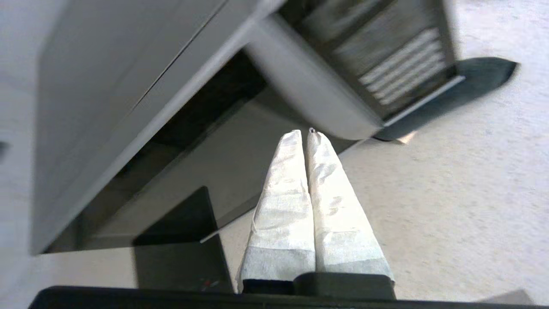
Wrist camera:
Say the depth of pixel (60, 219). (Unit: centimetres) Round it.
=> 28
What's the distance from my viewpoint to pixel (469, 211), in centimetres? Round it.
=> 31
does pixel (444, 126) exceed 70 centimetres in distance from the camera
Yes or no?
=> no
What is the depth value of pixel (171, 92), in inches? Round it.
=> 7
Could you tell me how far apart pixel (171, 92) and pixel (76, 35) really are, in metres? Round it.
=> 0.27
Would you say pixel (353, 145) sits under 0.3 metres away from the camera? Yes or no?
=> no
